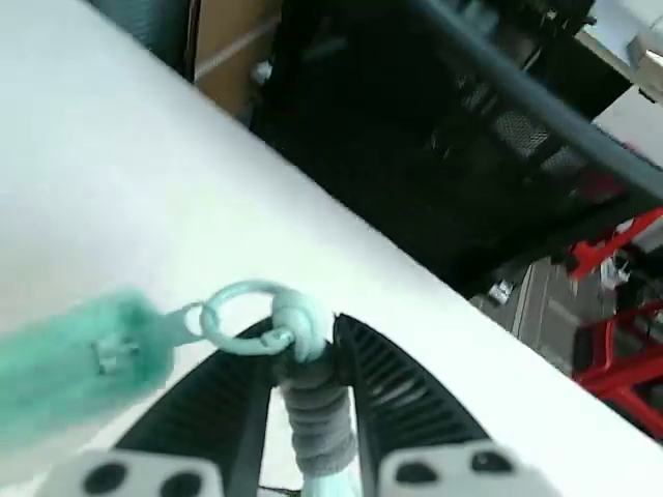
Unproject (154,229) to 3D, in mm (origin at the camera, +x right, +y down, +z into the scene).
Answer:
(-146, -15, 365)

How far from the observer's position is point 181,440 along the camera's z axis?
84 mm

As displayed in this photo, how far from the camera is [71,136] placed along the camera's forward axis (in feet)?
1.227

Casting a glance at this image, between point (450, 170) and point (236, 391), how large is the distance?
1.638 ft

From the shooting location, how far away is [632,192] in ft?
1.412

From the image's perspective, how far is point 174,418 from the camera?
0.296ft

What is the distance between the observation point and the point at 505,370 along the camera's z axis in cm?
45.4

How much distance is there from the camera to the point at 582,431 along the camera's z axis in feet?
1.501

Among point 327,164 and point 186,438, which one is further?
point 327,164

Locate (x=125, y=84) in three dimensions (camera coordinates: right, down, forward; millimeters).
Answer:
(-195, -148, 423)

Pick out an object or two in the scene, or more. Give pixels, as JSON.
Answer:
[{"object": "mint ring", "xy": [243, 316]}]

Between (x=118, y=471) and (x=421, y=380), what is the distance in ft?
0.202

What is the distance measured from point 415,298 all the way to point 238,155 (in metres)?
0.217

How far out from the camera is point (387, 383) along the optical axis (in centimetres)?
10.5

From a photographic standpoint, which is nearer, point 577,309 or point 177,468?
point 177,468

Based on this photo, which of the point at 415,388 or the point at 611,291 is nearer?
the point at 415,388

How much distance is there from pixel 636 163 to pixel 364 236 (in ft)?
0.823

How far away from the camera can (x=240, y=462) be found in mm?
83
